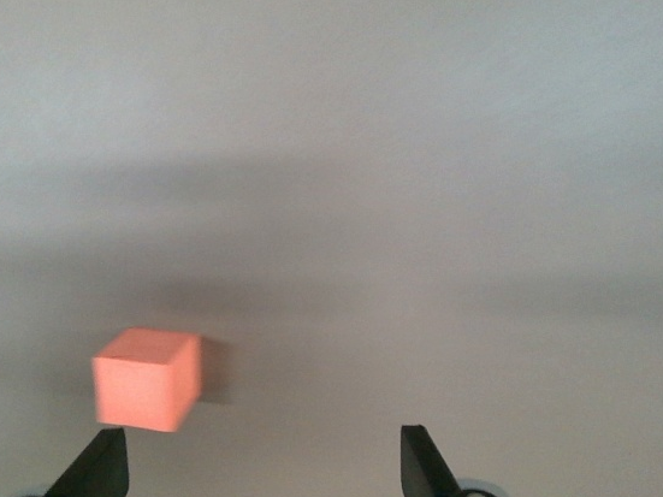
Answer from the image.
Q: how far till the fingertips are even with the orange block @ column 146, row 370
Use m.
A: 0.196 meters
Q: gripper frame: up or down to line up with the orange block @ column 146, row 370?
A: down
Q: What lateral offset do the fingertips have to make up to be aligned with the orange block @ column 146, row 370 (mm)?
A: left 104 millimeters
